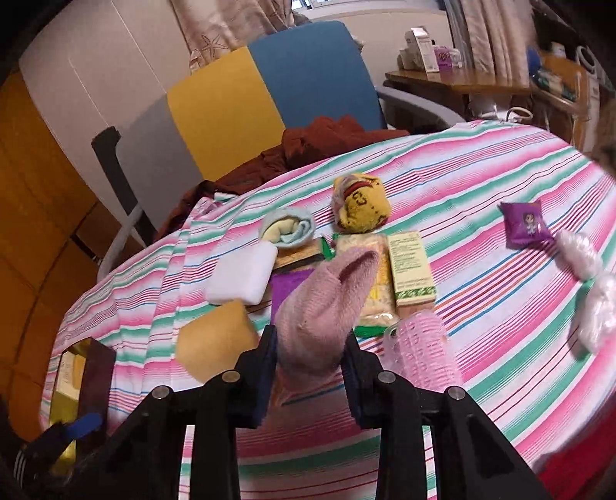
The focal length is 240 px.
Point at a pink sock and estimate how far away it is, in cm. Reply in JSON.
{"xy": [323, 311], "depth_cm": 9.5}
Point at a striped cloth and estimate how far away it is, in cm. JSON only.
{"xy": [481, 184], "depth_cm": 22.9}
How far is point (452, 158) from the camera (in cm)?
27.3
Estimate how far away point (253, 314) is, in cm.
23.1
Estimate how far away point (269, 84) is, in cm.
63.4
